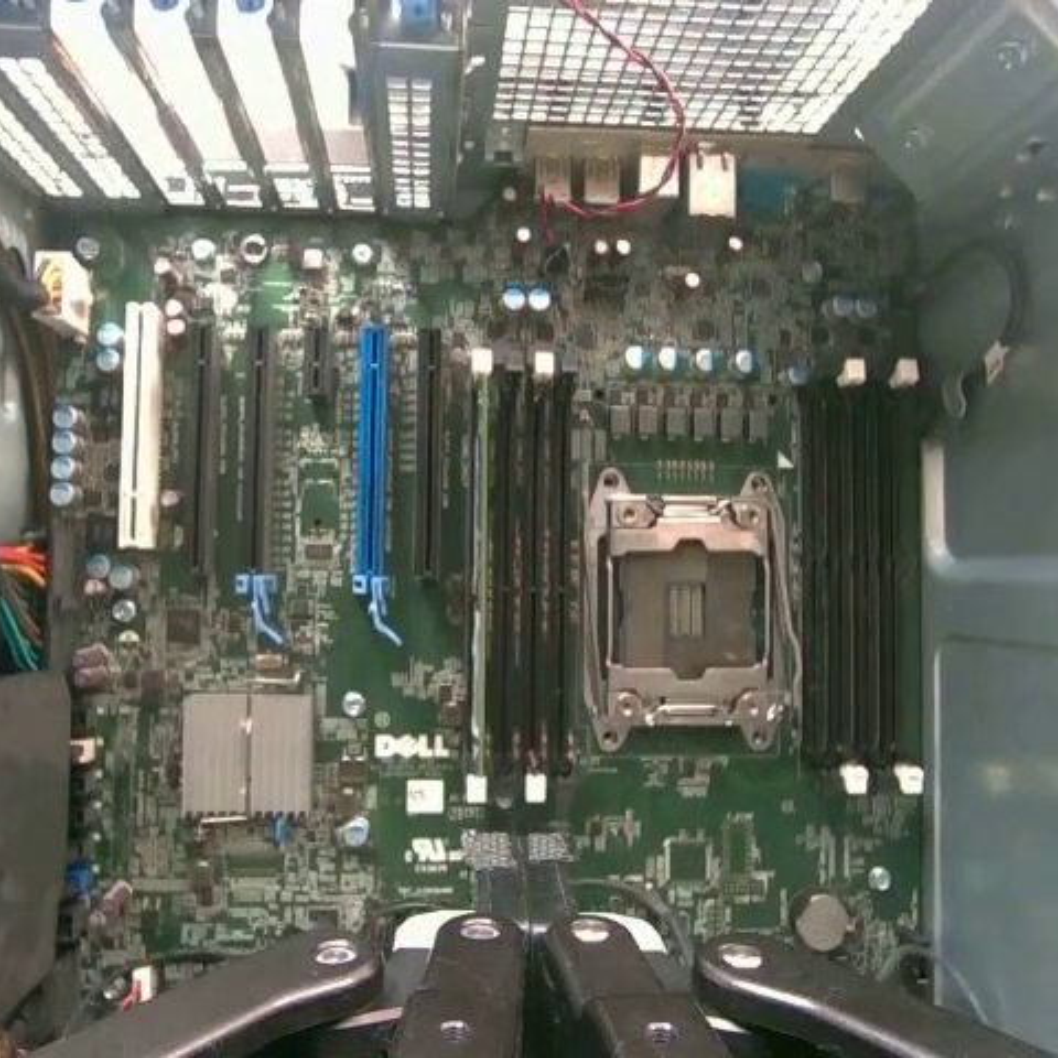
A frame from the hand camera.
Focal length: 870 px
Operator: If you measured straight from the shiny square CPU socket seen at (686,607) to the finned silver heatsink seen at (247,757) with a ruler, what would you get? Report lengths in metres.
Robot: 0.166 meters
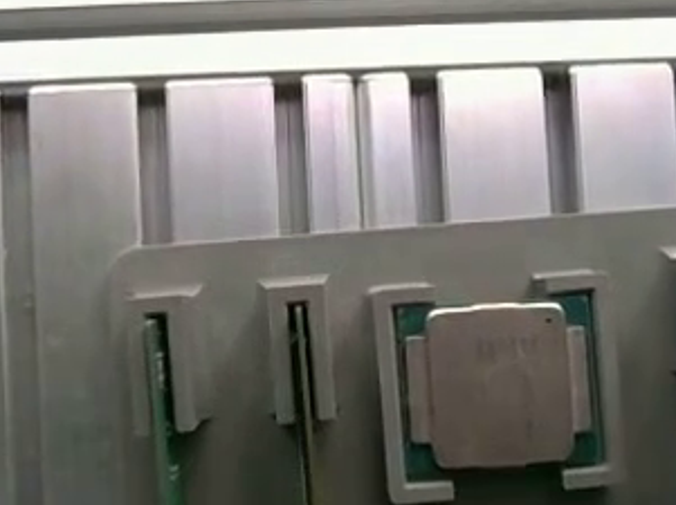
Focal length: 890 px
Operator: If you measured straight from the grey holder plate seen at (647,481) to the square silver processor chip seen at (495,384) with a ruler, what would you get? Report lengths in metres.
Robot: 0.058 meters
